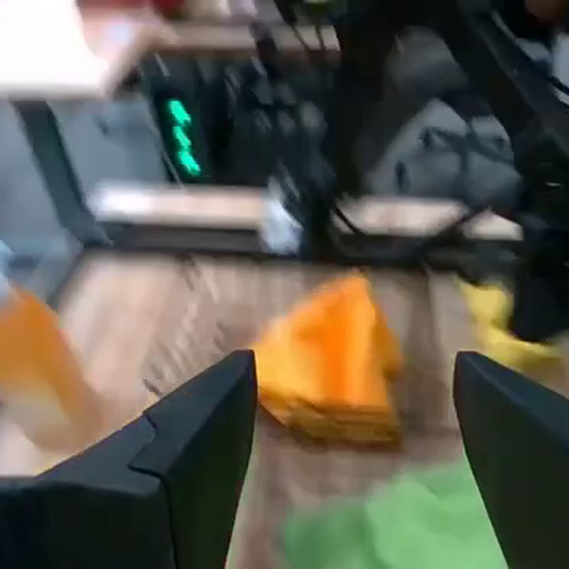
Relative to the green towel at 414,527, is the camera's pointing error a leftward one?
Yes

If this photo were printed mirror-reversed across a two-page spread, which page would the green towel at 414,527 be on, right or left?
Left

